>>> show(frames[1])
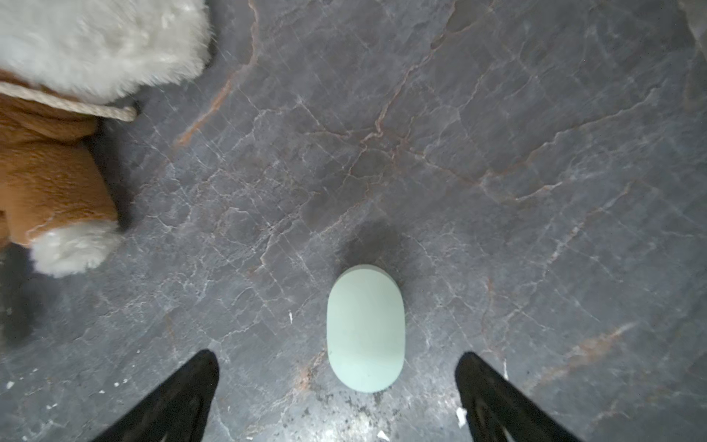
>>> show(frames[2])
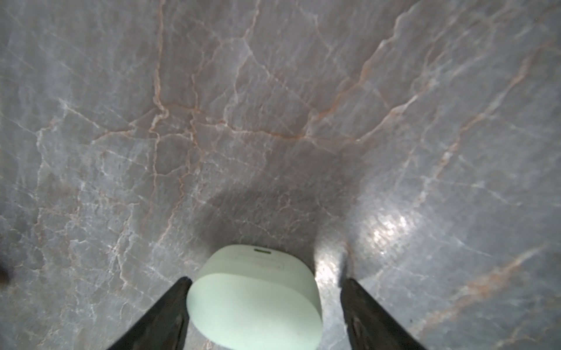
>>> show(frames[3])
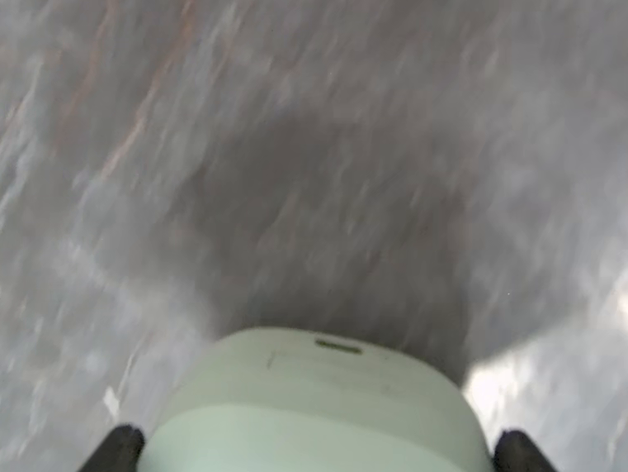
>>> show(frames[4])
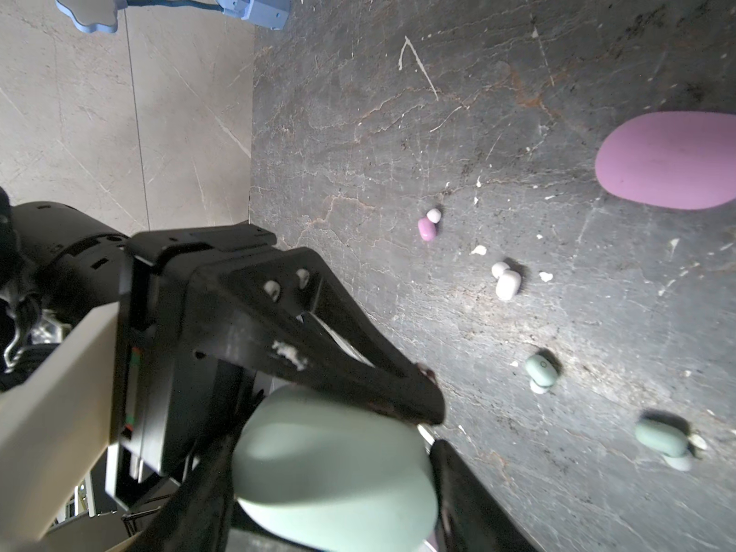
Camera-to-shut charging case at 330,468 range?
Looking through the camera, the shut charging case at 330,468 is about 0.08 m away.
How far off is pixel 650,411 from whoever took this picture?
The z-distance from the camera to pixel 650,411 is 0.21 m.
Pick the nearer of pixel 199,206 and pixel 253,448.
Checking pixel 199,206 against pixel 253,448, the one with less depth is pixel 253,448.
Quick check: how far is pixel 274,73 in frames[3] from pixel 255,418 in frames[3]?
From pixel 274,73 in frames[3] to pixel 255,418 in frames[3] it is 0.05 m.
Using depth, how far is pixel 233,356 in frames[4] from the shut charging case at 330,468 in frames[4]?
The shut charging case at 330,468 in frames[4] lies at a distance from pixel 233,356 in frames[4] of about 0.04 m.
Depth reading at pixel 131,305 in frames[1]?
From the lens, pixel 131,305 in frames[1] is about 0.17 m away.
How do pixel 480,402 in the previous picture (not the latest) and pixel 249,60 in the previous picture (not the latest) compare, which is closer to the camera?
Looking at pixel 480,402 in the previous picture (not the latest) and pixel 249,60 in the previous picture (not the latest), the camera sits closer to pixel 249,60 in the previous picture (not the latest).
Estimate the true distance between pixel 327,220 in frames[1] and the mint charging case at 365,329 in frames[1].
The vector from pixel 327,220 in frames[1] to the mint charging case at 365,329 in frames[1] has a length of 0.06 m.
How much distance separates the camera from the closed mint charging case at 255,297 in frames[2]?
From where the picture was taken, the closed mint charging case at 255,297 in frames[2] is about 0.08 m away.
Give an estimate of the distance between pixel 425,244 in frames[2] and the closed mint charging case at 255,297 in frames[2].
The straight-line distance between pixel 425,244 in frames[2] and the closed mint charging case at 255,297 in frames[2] is 0.08 m.
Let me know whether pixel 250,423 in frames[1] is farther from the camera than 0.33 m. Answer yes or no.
No
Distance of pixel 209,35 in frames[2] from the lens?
The scene depth at pixel 209,35 in frames[2] is 0.08 m.
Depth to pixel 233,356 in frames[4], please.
The distance from the camera to pixel 233,356 in frames[4] is 0.09 m.
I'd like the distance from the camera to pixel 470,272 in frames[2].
Along the camera's viewing axis, pixel 470,272 in frames[2] is 0.09 m out.
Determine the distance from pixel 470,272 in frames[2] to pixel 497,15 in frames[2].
As the crow flies, pixel 470,272 in frames[2] to pixel 497,15 in frames[2] is 0.09 m.
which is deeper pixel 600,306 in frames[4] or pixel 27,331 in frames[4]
Out of pixel 600,306 in frames[4] and pixel 27,331 in frames[4], the one further from the camera is pixel 600,306 in frames[4].
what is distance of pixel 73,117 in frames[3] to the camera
Seen from the camera, pixel 73,117 in frames[3] lies at a depth of 0.11 m.
